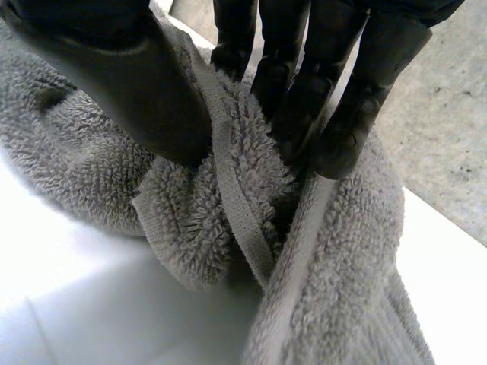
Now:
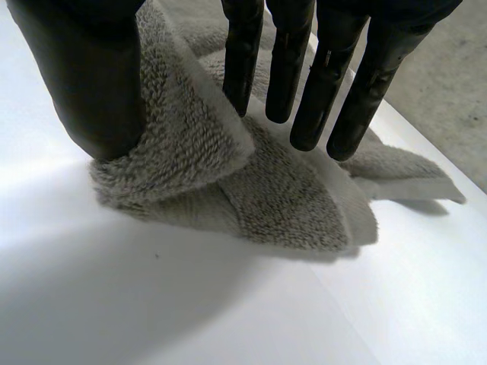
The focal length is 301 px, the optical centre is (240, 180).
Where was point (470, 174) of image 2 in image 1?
[476, 235]
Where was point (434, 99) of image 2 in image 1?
[417, 152]
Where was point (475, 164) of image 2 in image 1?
[479, 223]
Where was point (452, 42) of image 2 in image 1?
[426, 90]
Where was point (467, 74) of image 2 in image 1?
[449, 123]
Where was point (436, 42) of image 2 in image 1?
[408, 90]
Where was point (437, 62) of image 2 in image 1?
[414, 111]
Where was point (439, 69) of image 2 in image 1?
[417, 119]
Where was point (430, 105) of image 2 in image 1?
[414, 158]
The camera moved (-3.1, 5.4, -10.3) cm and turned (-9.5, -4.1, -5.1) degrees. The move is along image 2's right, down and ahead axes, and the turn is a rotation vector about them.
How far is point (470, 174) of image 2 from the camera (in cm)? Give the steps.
Match in image 1: (476, 235)
Lens distortion: small
With the camera's turn undone = (476, 235) rotated by (9.5, 4.1, 5.1) degrees = (503, 209)
Disparity in y = 209 − 174 = 35 px
Pixels from centre = 209 − 180 = 29 px
Depth = (focal length × move down − pixels from centre × move ahead) ÷ disparity = (301 × 5.4 − 29 × (-10.3)) ÷ 35 = (1625.4 − (-298.7)) ÷ 35 = 1924.1 ÷ 35 = 55.0 cm
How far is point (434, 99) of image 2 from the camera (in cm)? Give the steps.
Match in image 1: (417, 152)
Lens distortion: small
With the camera's turn undone = (417, 152) rotated by (9.5, 4.1, 5.1) degrees = (457, 116)
Disparity in x = 457 − 434 = 23 px
Pixels from centre = 457 − 240 = 217 px
Depth = (focal length × move right − pixels from centre × move ahead) ÷ disparity = (301 × (-3.1) − 217 × (-10.3)) ÷ 23 = (-933.1 − (-2235.1)) ÷ 23 = 1302 ÷ 23 = 56.6 cm
